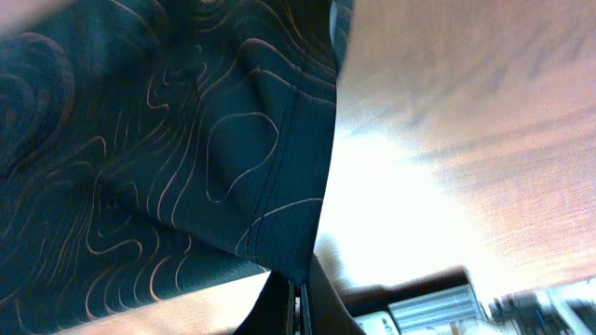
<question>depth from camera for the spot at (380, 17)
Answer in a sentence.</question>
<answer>The spot at (380, 17) lies at roughly 256 mm from the camera.</answer>
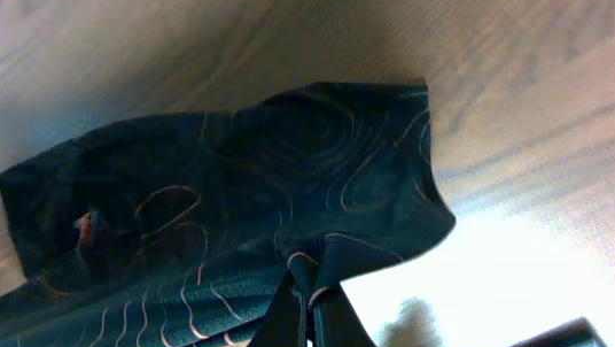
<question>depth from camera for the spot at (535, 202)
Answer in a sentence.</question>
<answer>The spot at (535, 202) lies at roughly 327 mm from the camera.</answer>
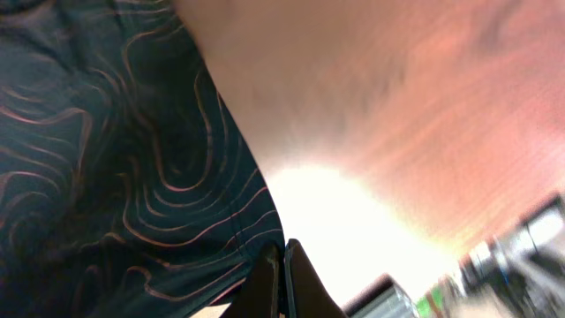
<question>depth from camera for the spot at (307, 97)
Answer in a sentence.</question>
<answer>The spot at (307, 97) lies at roughly 315 mm from the camera.</answer>
